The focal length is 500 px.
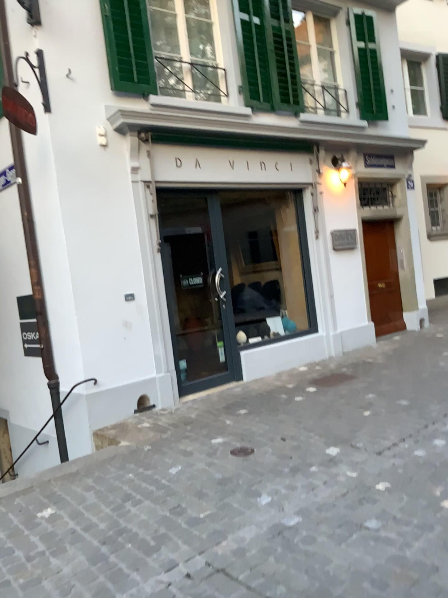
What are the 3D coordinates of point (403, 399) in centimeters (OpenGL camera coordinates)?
(166, -98, -458)

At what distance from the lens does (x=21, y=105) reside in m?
4.16

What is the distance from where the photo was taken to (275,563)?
2379 mm

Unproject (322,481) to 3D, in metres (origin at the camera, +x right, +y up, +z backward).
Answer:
(0.63, -1.21, -3.19)

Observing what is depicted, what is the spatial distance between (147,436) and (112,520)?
1434 mm

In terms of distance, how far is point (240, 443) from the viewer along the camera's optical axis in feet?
13.1

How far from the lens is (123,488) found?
3.39m

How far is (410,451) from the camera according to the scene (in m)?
3.46

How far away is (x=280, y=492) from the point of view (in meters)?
3.10

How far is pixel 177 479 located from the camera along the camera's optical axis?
3.46 m

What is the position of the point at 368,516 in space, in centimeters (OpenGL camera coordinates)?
(78, -120, -267)

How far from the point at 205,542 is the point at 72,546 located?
0.74 m

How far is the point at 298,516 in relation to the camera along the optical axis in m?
2.79

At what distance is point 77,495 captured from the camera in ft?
11.0
